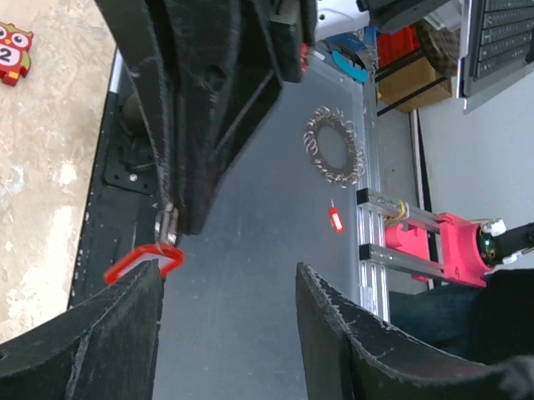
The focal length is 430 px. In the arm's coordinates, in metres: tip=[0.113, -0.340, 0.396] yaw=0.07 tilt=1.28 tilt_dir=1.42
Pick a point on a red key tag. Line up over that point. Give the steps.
Red key tag: pixel (173, 255)
Spot straight below the gripper: (7, 329)
Error right in the picture: about 0.000 m
Error up in the picture: about 0.012 m
Picture right, in the arm's axes = (cos(yaw), sin(yaw)) = (cos(0.07), sin(0.07)) = (0.998, 0.070)
Picture up, in the arm's axes = (-sin(yaw), cos(yaw)) = (-0.070, 0.998)
Move = error right * picture right + error up * picture up = 0.000 * (0.998, 0.070) + 0.012 * (-0.070, 0.998) = (-0.001, 0.012) m
Goal = tip + move = (0.113, -0.340) + (-0.001, 0.012) = (0.112, -0.328) m
Distance to move = sqrt((-0.001)^2 + 0.012^2) = 0.012 m
Lined up before the move (within 0.02 m)? 0.012 < 0.02, so yes
